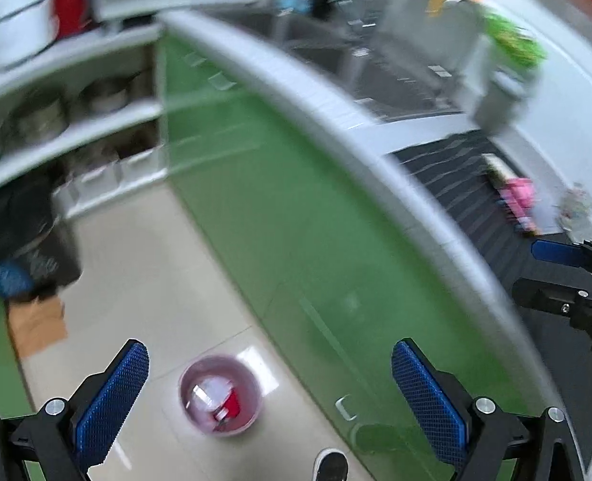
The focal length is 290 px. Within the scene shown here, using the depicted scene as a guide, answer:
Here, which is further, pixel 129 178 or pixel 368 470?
pixel 129 178

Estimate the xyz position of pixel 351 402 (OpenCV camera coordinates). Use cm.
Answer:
(15.2, 41.1, 66.5)

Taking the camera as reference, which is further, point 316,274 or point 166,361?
point 166,361

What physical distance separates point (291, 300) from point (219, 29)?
69.2cm

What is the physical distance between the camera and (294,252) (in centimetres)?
60.6

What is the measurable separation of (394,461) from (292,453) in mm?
356

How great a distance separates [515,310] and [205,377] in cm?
78.9

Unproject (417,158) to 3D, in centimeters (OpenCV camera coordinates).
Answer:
(17.1, -11.6, 37.5)

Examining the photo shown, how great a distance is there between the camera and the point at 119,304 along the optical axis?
3.037ft

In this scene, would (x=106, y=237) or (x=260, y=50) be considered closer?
(x=260, y=50)

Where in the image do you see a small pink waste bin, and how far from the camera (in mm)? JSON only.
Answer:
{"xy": [219, 402], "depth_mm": 735}

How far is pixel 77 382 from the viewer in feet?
2.357

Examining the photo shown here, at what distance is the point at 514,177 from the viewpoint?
1.332ft

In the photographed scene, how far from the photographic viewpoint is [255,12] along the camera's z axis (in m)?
0.778

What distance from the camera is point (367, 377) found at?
0.563m

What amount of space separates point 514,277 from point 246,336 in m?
0.882

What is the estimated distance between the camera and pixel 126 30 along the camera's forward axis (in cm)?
63.0

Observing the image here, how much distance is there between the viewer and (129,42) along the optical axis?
0.636 meters
